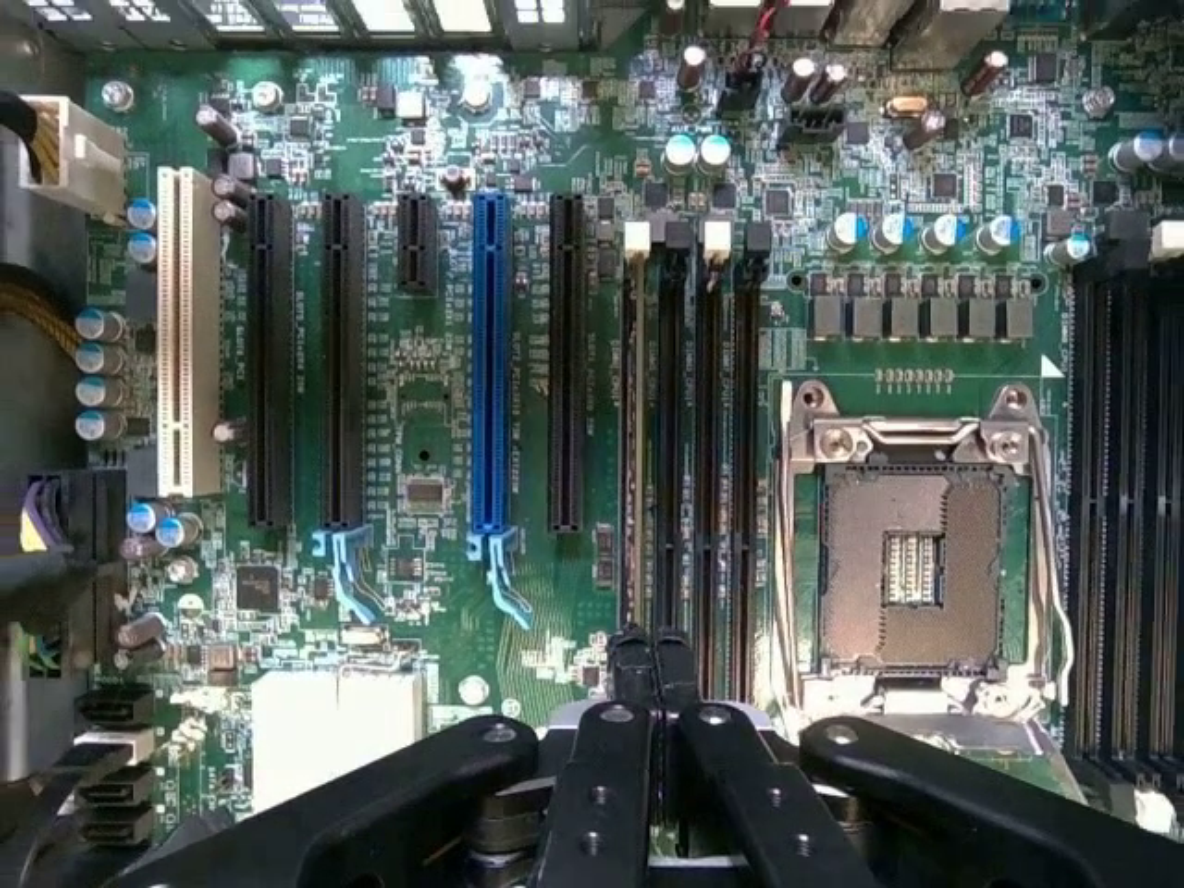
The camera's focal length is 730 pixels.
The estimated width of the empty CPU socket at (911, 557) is 2 inches.
